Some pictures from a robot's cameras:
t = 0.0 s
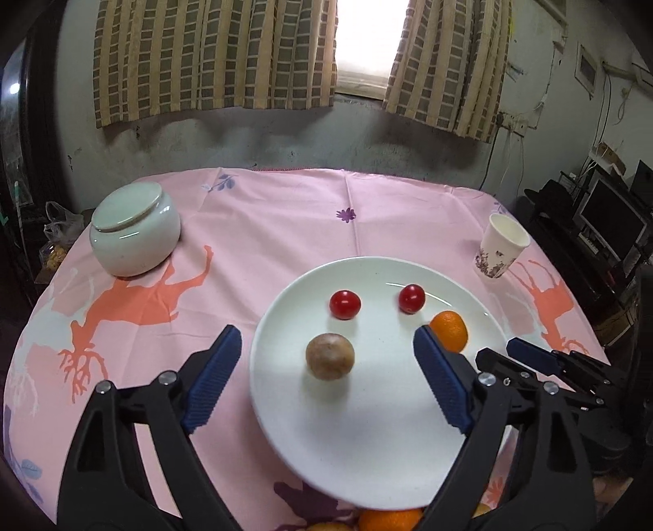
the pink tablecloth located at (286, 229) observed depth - 34.1 cm
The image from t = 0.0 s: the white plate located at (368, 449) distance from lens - 15.6 cm
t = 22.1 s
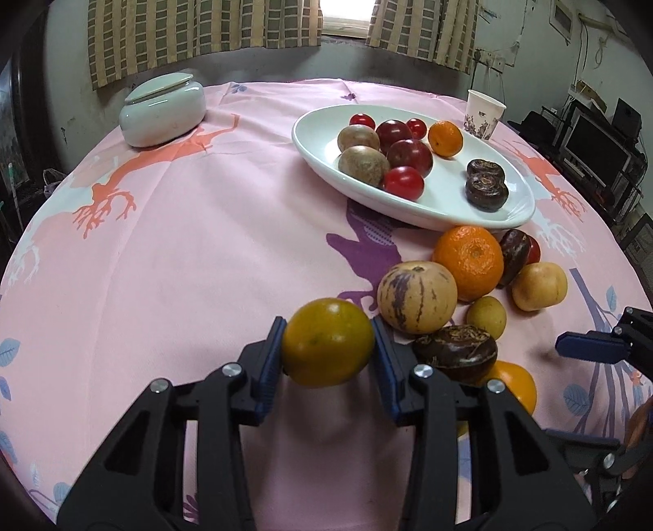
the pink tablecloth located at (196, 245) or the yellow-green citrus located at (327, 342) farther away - The pink tablecloth
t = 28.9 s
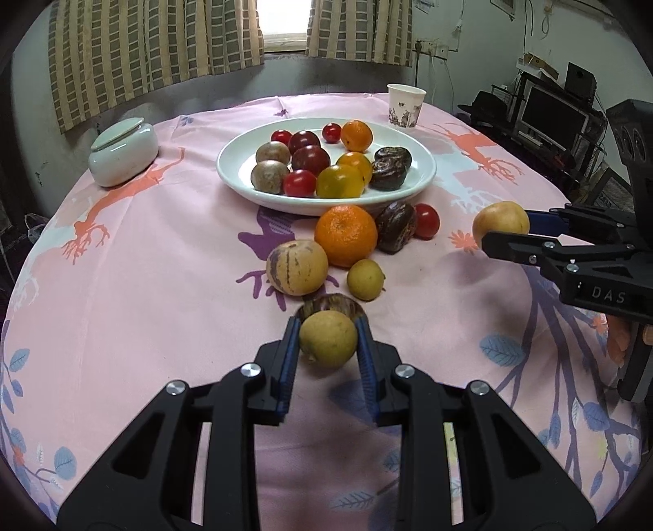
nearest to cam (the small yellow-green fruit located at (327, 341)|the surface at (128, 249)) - The small yellow-green fruit located at (327, 341)
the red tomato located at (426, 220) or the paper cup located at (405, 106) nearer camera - The red tomato
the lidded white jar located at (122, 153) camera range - 26.5 cm
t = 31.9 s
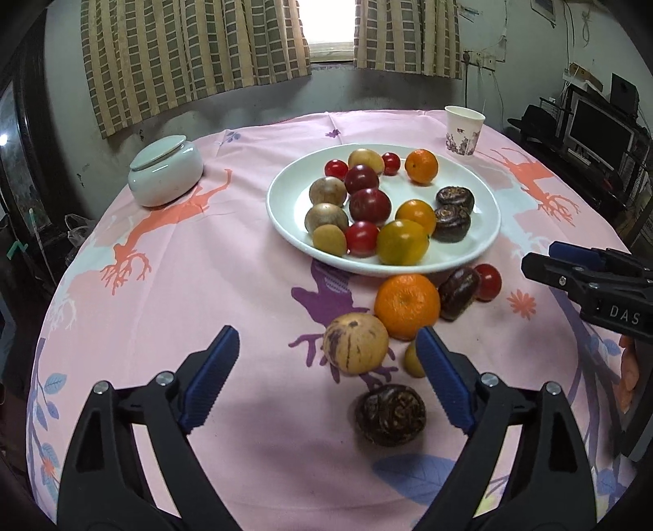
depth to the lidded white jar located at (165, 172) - 30.4 cm
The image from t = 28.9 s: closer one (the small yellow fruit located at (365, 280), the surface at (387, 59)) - The small yellow fruit located at (365, 280)
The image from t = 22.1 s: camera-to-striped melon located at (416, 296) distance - 10.6 cm
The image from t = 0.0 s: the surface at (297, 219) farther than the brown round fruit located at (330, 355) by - 17.1 cm
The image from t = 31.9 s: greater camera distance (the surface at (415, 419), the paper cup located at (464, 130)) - The paper cup located at (464, 130)
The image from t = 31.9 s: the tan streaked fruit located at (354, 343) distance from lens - 13.9 cm
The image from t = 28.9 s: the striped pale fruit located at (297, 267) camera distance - 15.3 cm
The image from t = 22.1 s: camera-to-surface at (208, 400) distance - 6.1 cm
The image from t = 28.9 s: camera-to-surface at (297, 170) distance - 22.4 cm
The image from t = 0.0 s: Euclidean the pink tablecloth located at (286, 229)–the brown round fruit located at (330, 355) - 20.1 cm
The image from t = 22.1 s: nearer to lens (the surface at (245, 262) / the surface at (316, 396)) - The surface at (316, 396)
